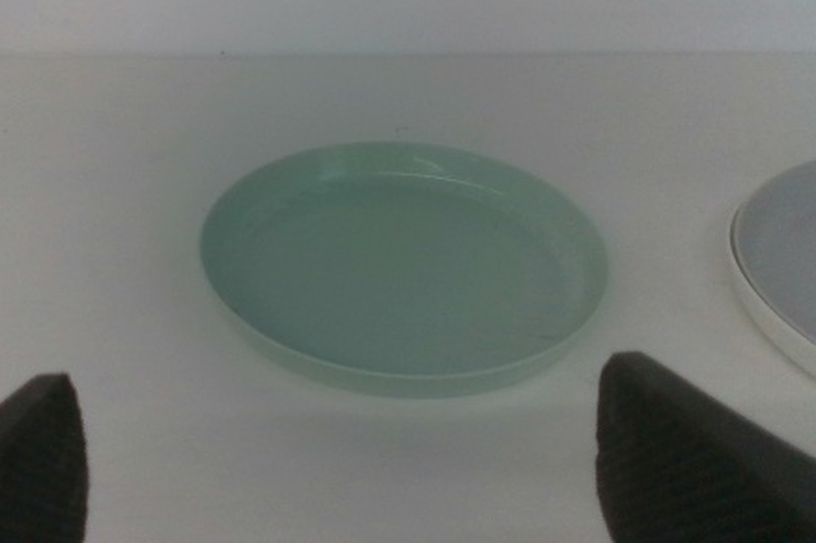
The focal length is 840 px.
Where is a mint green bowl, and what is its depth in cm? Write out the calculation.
Position in the image: (406, 264)
Opposite edges: (203, 256), (604, 283)
Apparent size = √((604 − 203)² + (283 − 256)²) = 402 px
Physical size ≈ 18.4 cm
Depth = focal length × physical size ÷ apparent size = 840 × 18.4 ÷ 402 = 38.4 cm
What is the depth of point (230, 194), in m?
0.434
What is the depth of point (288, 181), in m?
0.458
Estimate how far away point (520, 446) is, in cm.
31.2
